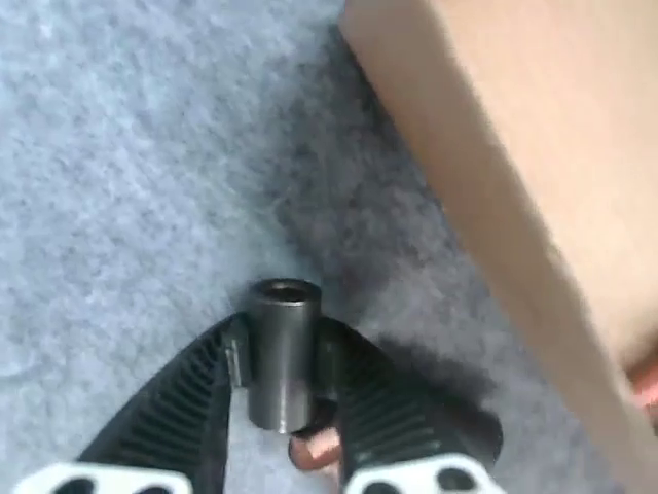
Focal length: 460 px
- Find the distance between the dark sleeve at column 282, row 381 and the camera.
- The dark sleeve at column 282, row 381 sits about 107 millimeters away.
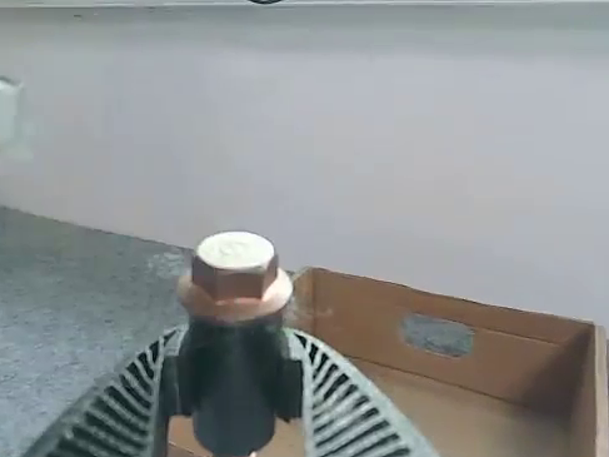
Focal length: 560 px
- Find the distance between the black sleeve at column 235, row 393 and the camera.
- The black sleeve at column 235, row 393 sits about 111 millimeters away.
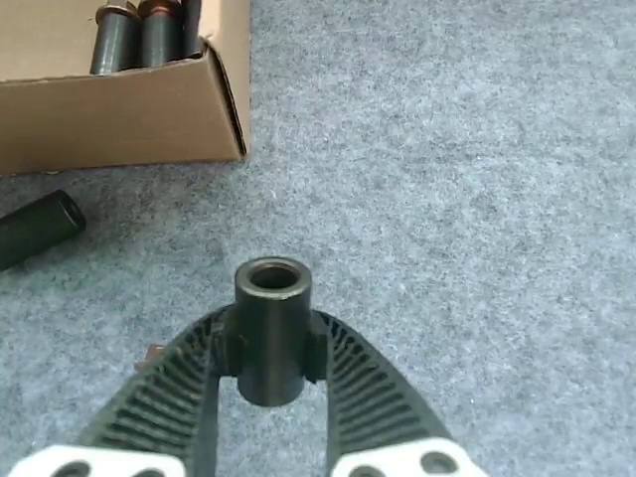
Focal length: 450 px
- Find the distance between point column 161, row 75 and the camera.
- Point column 161, row 75 sits about 131 millimeters away.
